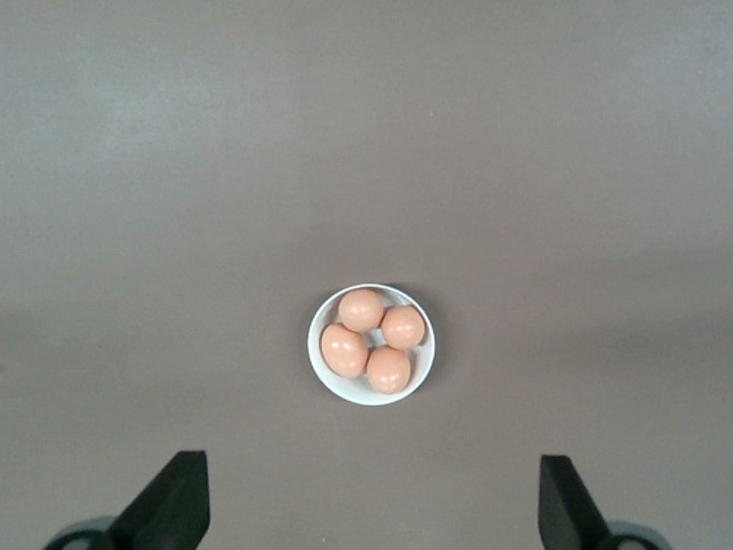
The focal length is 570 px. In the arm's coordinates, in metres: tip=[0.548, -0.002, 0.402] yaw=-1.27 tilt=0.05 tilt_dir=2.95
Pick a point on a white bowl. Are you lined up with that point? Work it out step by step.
White bowl: at (351, 389)
Spot straight below the gripper: (410, 257)
Error right in the image ~ -0.057 m
Error up in the image ~ -0.123 m
Image right, in the arm's axes = (cos(yaw), sin(yaw)) = (cos(-1.27), sin(-1.27)) = (0.296, -0.955)
Image up, in the arm's axes = (-sin(yaw), cos(yaw)) = (0.955, 0.296)
Move = error right * image right + error up * image up = -0.057 * (0.296, -0.955) + (-0.123) * (0.955, 0.296) = (-0.134, 0.018) m
New position = tip + move = (0.548, -0.002) + (-0.134, 0.018) = (0.414, 0.016) m
Distance to move = sqrt((-0.134)**2 + 0.018**2) = 0.135 m
Lined up (within 0.02 m)? 0.135 >= 0.02, so no
